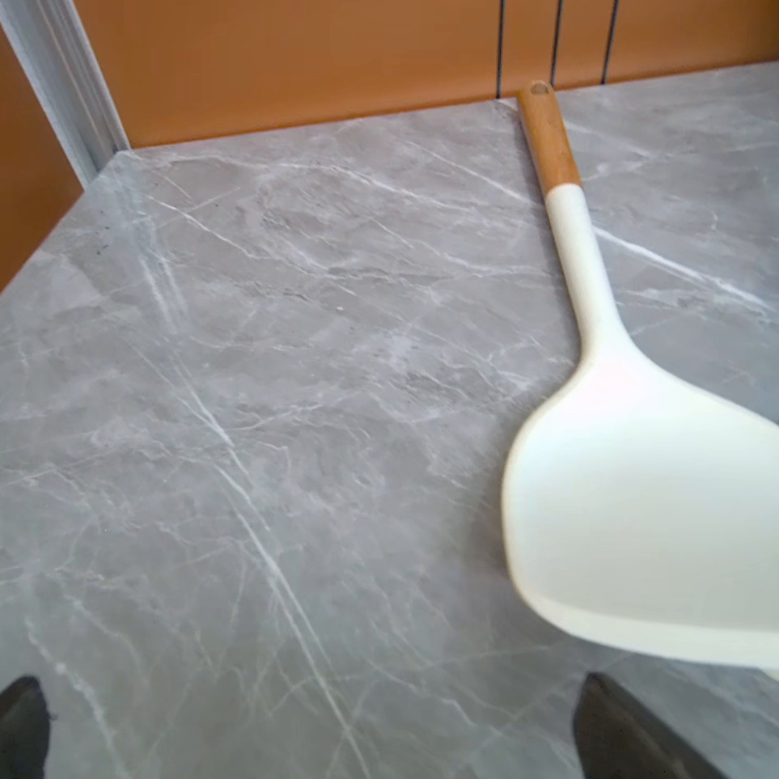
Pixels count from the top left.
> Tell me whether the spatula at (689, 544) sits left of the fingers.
nope
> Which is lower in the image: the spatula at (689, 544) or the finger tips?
the finger tips
